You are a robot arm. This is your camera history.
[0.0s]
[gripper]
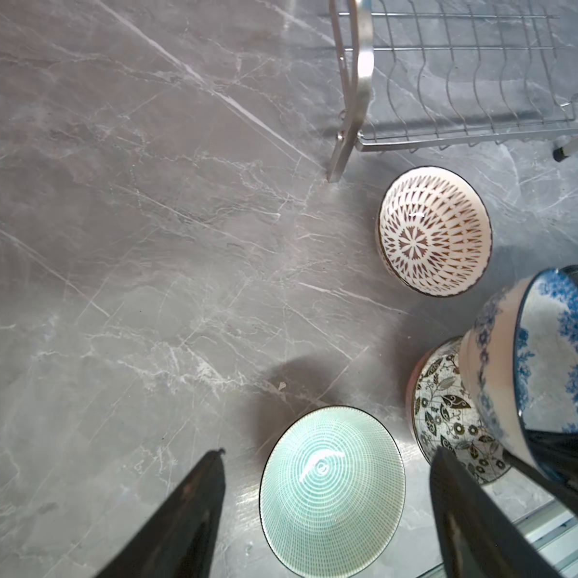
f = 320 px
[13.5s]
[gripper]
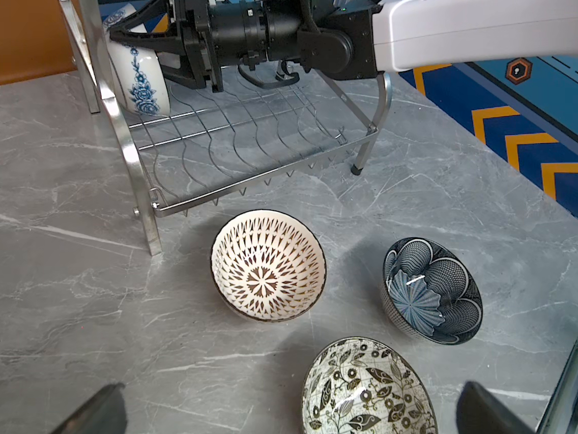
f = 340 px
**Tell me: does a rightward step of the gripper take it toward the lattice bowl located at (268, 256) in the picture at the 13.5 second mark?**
Nope

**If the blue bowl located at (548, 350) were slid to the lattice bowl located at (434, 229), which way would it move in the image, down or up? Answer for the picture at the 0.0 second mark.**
Up

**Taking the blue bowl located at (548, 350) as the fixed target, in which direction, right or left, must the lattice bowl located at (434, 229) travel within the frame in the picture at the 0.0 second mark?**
Right

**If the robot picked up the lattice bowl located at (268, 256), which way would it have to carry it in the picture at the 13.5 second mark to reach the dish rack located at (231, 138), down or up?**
Up

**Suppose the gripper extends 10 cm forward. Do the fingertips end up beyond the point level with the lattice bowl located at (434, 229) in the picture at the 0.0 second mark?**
Nope

